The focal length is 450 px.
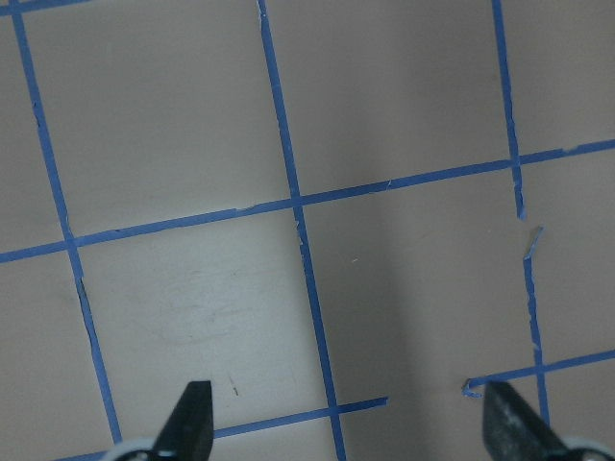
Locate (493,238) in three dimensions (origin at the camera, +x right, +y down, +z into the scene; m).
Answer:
(0.202, 0.007, 0.492)

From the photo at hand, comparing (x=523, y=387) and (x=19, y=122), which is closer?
(x=19, y=122)

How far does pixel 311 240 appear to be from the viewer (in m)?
0.482

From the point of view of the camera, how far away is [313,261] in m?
0.484

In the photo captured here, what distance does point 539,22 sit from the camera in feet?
1.542

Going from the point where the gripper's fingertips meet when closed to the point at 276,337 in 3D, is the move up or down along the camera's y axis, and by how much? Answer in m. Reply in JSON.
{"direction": "down", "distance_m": 0.059}

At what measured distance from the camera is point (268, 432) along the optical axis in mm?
502

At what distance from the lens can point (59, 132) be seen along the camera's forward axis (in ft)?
1.494

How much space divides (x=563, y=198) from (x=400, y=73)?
0.227 meters

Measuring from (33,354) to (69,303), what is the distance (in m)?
0.070

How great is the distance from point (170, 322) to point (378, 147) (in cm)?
29.2

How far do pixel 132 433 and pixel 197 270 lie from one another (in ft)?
0.651

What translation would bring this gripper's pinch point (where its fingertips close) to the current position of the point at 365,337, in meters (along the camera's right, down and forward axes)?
(0.049, 0.060, 0.336)

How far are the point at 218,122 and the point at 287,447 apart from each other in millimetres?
367

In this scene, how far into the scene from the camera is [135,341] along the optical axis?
1.583 feet

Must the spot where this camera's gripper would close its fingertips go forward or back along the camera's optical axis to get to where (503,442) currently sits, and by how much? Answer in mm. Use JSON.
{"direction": "back", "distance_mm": 31}

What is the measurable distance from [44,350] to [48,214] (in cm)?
14.6

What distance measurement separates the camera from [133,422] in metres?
0.492

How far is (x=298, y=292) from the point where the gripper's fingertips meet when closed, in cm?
32.8

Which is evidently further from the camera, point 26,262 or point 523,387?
point 523,387

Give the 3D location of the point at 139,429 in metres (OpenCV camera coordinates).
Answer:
(-0.189, 0.219, 0.493)

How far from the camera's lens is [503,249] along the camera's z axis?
0.494m

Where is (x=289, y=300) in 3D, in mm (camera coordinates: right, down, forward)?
(-22, 74, 487)

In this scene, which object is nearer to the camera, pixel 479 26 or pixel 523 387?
pixel 479 26

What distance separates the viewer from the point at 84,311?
0.476 metres
